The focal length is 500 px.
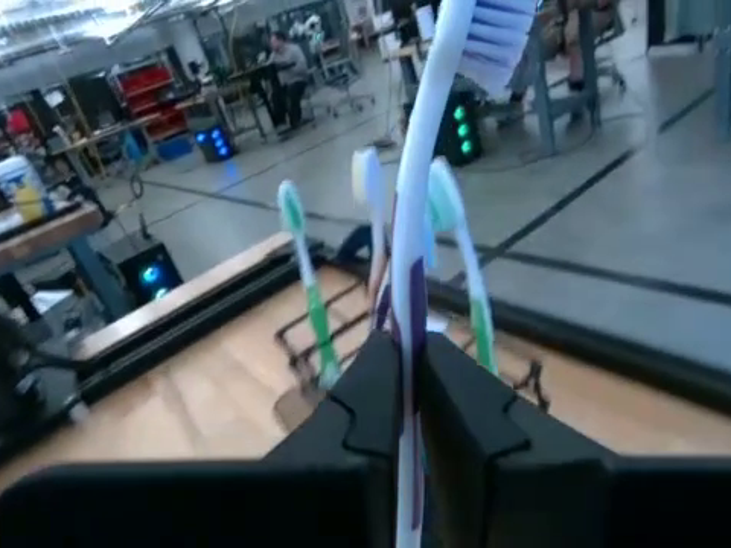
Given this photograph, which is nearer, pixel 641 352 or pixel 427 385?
pixel 427 385

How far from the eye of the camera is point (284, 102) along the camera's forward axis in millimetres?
5733

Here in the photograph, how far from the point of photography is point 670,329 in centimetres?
149.9

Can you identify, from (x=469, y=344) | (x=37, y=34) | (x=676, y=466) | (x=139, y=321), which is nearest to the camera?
(x=676, y=466)

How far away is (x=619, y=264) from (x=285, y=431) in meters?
1.832

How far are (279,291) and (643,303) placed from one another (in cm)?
146.9

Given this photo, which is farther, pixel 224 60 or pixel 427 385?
pixel 224 60

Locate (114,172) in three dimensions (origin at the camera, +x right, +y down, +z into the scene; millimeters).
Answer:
(-3002, -1214, 5868)

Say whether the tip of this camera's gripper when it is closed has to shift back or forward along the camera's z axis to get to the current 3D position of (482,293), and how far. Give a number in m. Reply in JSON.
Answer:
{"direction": "forward", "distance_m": 0.121}

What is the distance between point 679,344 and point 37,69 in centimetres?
609.2

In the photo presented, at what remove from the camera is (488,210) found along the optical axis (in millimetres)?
2643

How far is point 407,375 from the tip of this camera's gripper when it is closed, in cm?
1.4

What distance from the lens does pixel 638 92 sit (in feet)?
12.171

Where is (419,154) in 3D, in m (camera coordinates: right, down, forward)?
(0.010, -0.022, 0.092)

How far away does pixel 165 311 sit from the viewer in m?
0.651

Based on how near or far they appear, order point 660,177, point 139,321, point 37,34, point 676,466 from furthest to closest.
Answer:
point 37,34 → point 660,177 → point 139,321 → point 676,466

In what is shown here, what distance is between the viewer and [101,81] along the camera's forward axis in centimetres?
530.3

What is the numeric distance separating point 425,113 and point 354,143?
484.3cm

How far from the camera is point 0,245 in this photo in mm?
1464

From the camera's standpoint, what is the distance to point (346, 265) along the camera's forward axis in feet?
1.891

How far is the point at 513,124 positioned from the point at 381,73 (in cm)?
253.3

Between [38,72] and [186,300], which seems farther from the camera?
[38,72]

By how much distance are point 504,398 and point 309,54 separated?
618.8cm

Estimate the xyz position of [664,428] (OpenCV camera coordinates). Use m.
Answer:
(0.170, 0.088, 0.279)

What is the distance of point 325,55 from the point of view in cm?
573.8

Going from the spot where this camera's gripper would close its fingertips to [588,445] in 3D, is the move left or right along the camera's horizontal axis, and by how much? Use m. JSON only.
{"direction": "right", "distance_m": 0.017}

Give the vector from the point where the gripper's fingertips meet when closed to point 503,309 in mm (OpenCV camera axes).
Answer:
(101, 11, 289)
